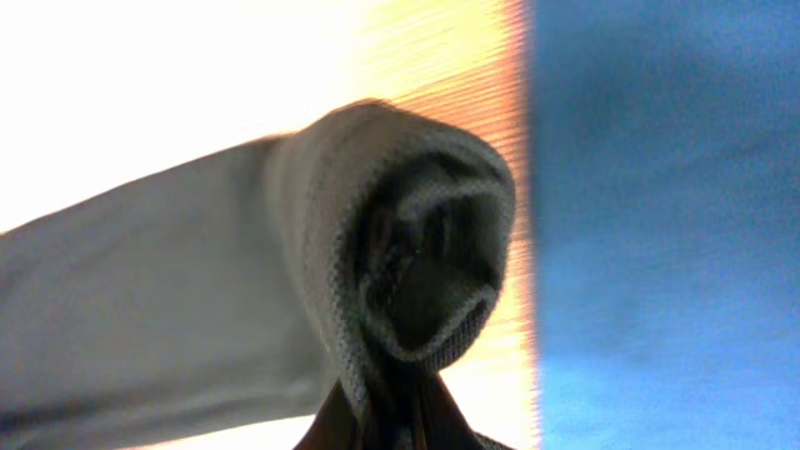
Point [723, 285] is 0.0 cm above the table.
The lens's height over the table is 18.9 cm.
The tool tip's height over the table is 11.0 cm.
